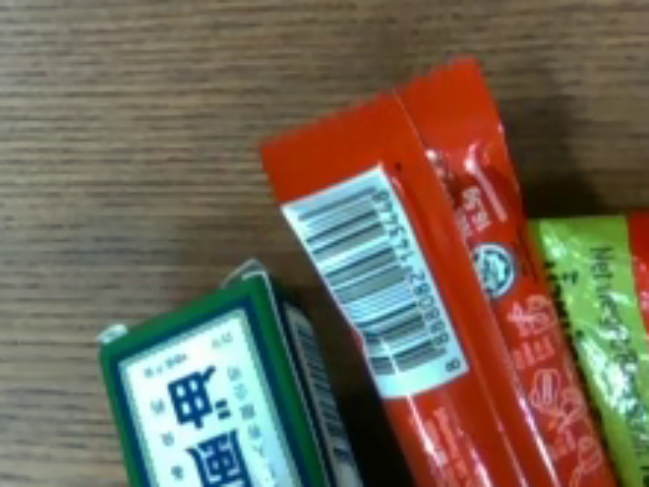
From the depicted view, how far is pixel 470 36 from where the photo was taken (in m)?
0.16

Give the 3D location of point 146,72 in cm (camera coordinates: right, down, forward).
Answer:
(-3.1, -3.0, 16.5)

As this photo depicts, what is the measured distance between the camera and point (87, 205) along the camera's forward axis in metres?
0.17

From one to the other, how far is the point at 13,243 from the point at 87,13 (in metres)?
0.04

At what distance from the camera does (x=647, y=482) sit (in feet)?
0.49

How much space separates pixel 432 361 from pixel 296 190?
3.2 centimetres

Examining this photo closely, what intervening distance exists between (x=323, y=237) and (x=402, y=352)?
21 millimetres

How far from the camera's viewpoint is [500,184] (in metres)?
0.15

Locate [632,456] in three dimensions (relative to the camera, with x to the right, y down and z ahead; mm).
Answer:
(45, 32, 151)

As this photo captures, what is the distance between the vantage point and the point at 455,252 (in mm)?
146

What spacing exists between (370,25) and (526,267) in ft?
0.15

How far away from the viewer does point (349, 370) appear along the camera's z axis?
17.5 cm

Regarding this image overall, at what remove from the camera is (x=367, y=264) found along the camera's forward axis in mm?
145

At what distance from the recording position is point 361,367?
0.574 feet

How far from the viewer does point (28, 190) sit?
6.77 inches

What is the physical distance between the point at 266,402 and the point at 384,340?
0.02 meters

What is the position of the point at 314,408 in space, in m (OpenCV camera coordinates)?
(-0.002, 0.026, 0.150)

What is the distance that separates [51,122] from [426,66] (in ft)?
0.21
